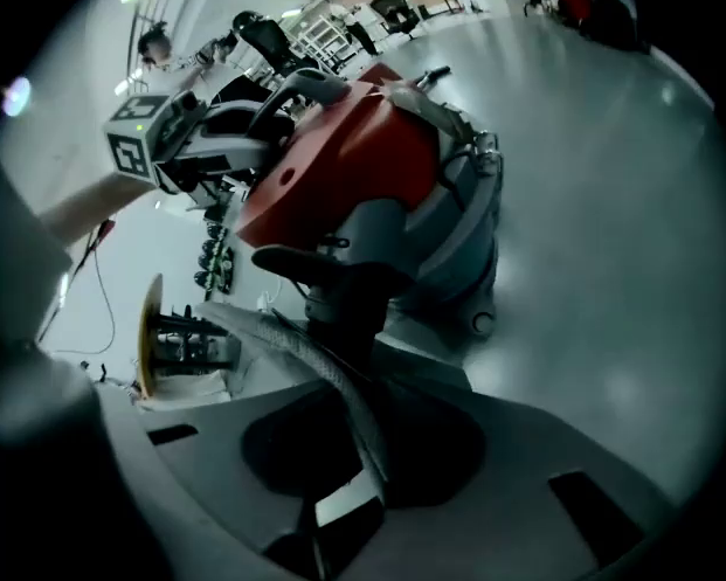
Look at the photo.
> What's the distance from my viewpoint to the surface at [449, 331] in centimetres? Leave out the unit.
41.7
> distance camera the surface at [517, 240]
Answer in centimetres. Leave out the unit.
35.2
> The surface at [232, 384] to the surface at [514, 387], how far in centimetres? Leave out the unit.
202.3
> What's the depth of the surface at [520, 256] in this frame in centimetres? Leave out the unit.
34.3
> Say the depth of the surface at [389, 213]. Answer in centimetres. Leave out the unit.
11.2
